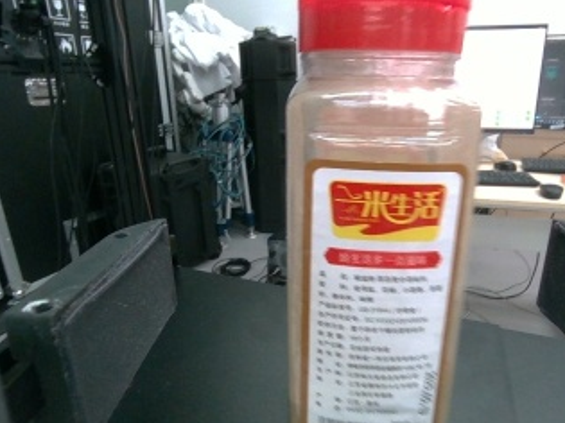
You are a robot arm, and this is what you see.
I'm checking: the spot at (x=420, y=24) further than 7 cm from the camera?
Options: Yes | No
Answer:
Yes
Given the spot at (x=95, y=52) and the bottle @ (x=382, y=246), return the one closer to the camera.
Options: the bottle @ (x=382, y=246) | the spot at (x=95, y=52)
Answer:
the bottle @ (x=382, y=246)
